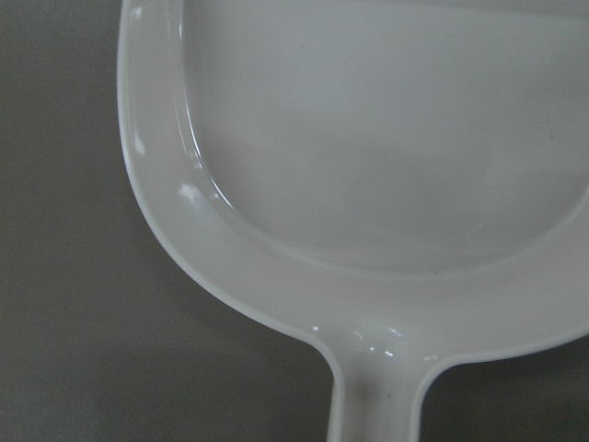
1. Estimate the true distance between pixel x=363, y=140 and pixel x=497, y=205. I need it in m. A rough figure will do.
0.07
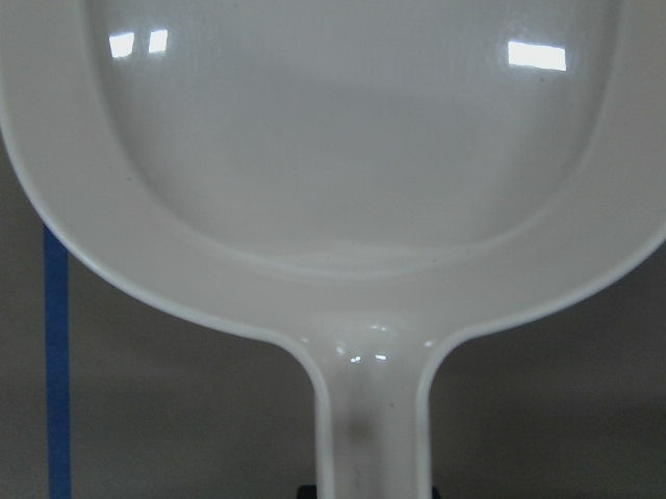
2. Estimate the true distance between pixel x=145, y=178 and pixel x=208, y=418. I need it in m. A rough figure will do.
0.11
